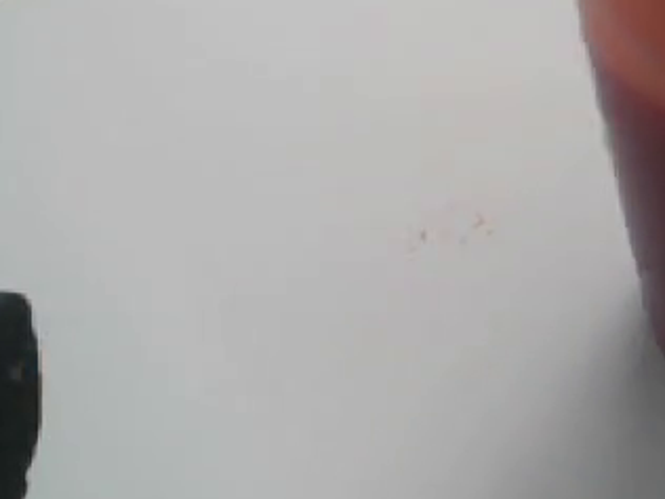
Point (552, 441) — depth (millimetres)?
The depth is 210 mm.
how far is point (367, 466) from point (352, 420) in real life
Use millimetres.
I'd say 12 mm.
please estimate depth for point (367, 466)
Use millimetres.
It's 222 mm away.
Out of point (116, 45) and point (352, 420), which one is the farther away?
Point (116, 45), by depth.
